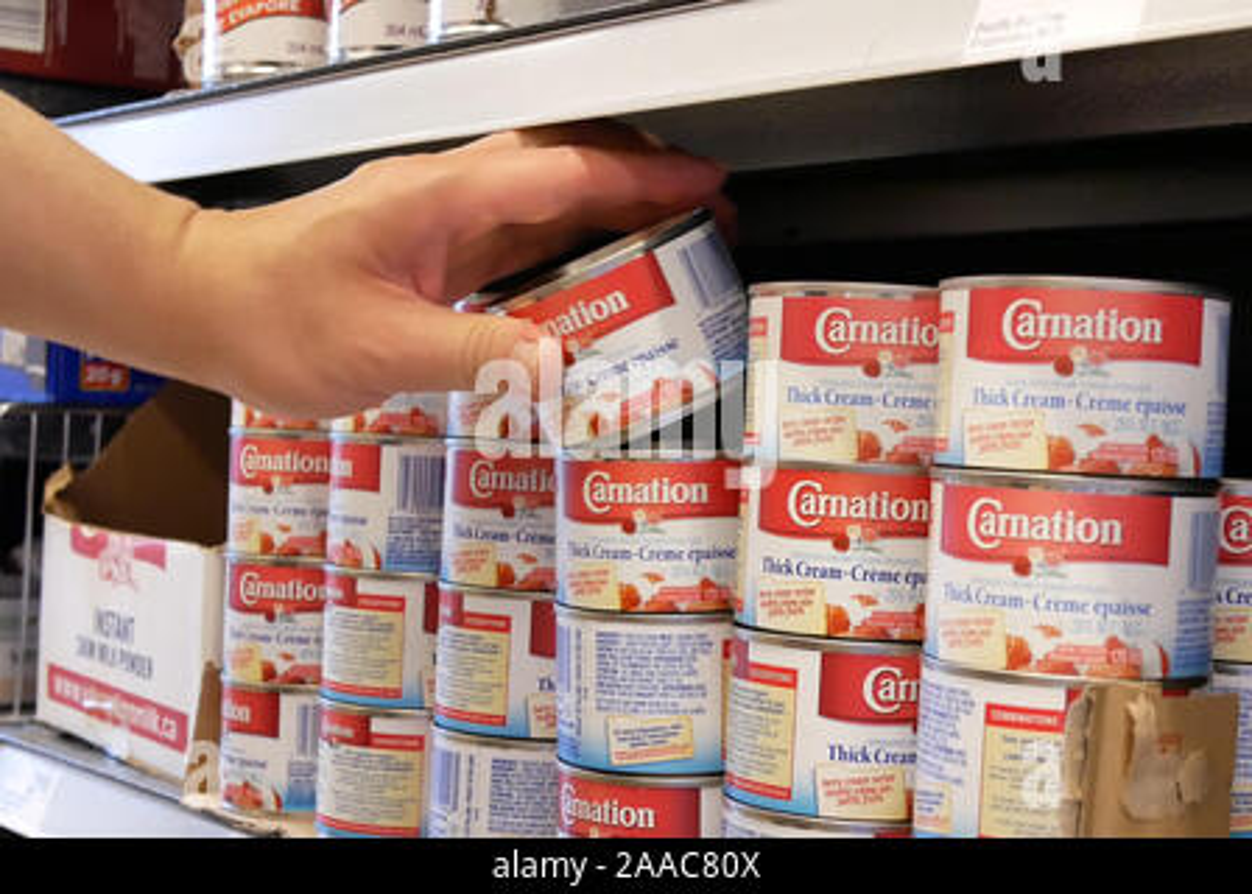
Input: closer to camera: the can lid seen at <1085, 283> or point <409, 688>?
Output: can lid seen at <1085, 283>
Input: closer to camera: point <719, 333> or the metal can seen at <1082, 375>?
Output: metal can seen at <1082, 375>
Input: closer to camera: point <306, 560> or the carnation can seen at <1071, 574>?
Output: carnation can seen at <1071, 574>
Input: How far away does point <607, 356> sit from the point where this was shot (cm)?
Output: 85.3
